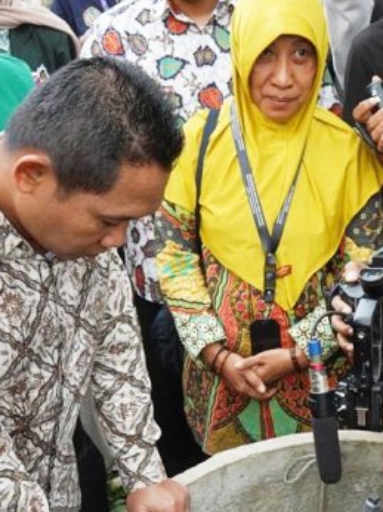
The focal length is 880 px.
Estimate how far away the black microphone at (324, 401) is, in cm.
215.4
